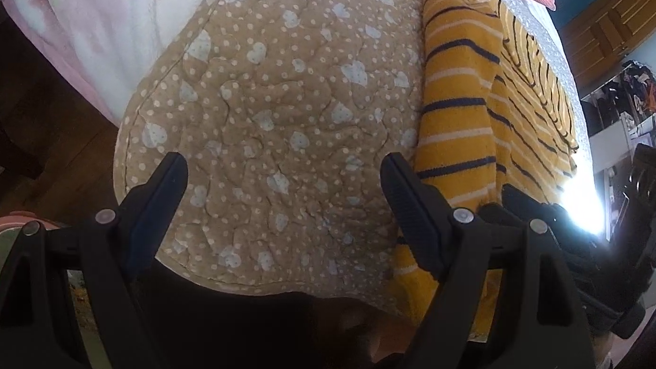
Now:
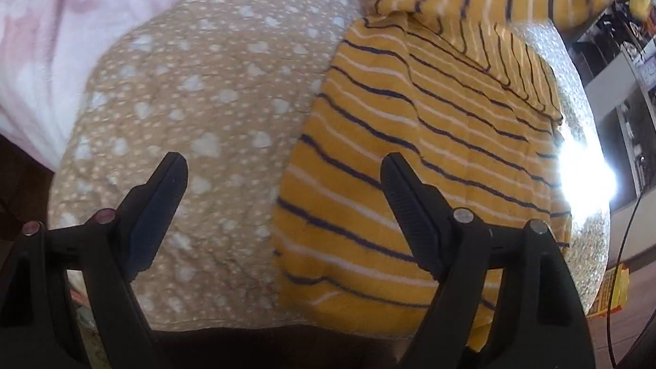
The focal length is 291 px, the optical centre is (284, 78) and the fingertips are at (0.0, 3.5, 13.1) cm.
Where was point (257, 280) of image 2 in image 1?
[335, 241]
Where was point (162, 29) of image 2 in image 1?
out of view
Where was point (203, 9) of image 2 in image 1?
out of view
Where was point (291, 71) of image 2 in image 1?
[413, 30]
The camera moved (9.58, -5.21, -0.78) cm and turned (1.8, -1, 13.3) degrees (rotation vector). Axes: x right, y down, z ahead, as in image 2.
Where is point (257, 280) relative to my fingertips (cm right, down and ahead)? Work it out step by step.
Same point in image 1: (335, 241)
Lens distortion: too large to triangulate
Depth ≈ 20.4 cm
Right of the camera ≈ -2.3 cm
Down from the camera ≈ 17.3 cm
From the fingertips = (right, down, depth) − fingertips = (-2.3, 17.3, 20.4) − (0.0, 3.5, 13.1) = (-2.3, 13.8, 7.3) cm
Between the fingers? no
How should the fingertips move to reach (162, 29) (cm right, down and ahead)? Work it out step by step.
Same point in image 1: out of view, so can't triangulate
Depth ≈ 22.3 cm
Right of the camera ≈ -10.1 cm
Down from the camera ≈ -4.0 cm
From the fingertips = (right, down, depth) − fingertips = (-10.1, -4.0, 22.3) − (0.0, 3.5, 13.1) = (-10.1, -7.5, 9.2) cm
Between the fingers? no
